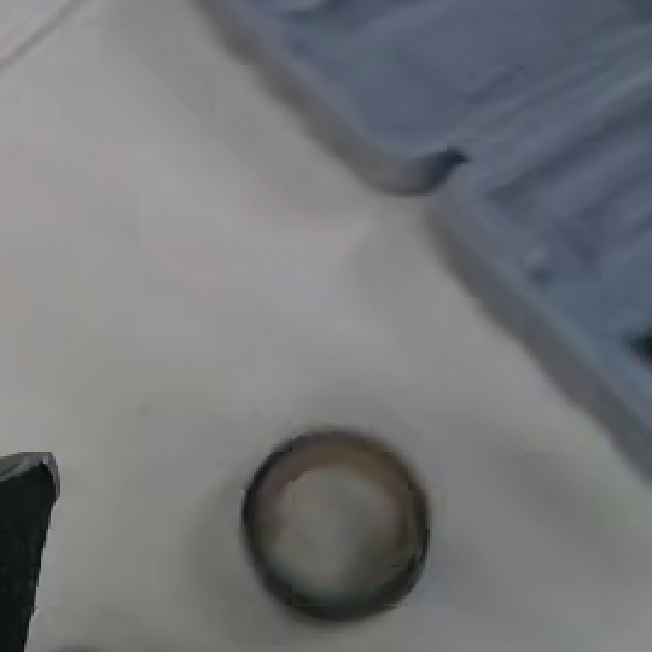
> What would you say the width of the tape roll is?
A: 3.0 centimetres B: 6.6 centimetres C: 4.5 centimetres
C
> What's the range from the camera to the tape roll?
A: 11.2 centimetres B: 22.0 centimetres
B
